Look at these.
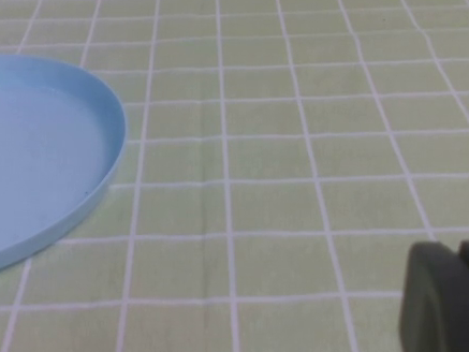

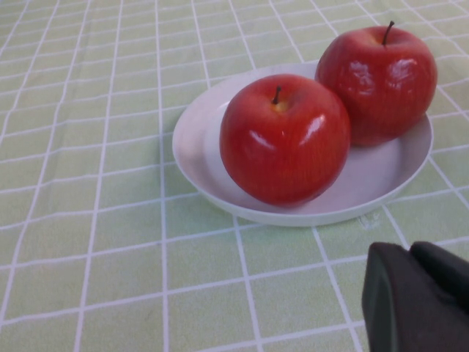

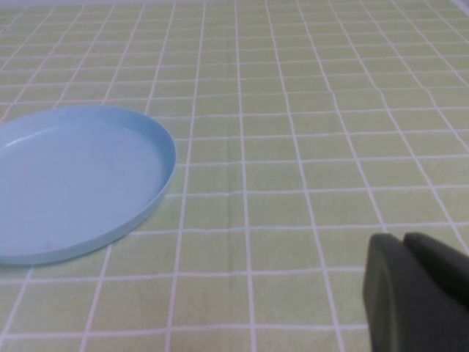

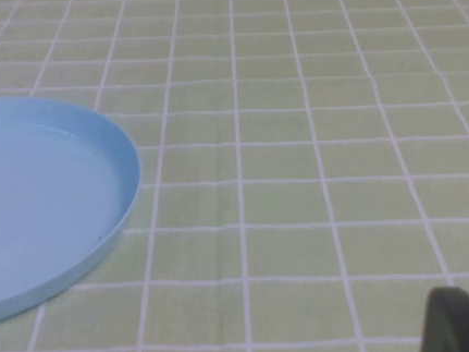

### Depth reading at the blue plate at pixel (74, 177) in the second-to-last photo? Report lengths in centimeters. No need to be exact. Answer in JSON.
{"answer_cm": 36}

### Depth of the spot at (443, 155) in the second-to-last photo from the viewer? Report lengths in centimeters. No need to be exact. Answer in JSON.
{"answer_cm": 38}

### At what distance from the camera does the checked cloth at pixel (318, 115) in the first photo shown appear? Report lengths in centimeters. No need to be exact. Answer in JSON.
{"answer_cm": 39}

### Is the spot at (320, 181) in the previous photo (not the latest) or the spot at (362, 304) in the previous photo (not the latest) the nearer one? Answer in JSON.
{"answer": "spot at (362, 304) in the previous photo (not the latest)"}

